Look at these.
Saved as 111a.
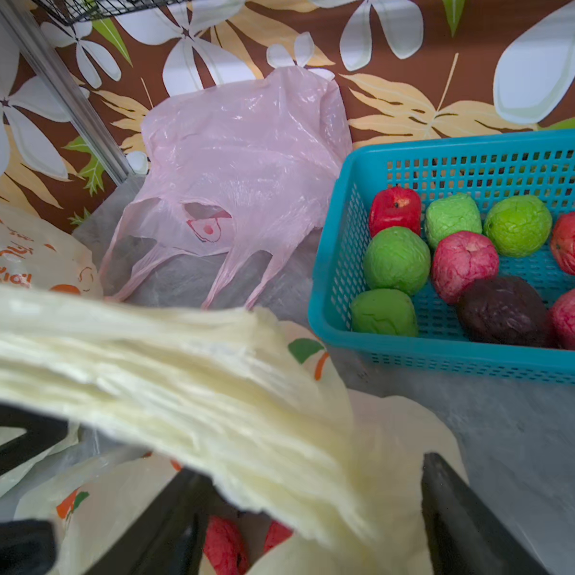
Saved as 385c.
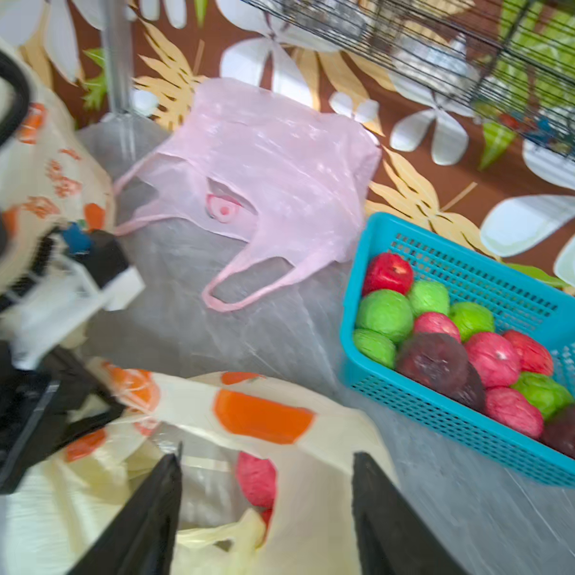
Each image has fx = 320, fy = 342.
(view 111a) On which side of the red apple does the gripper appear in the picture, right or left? left
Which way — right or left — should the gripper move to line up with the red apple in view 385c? right
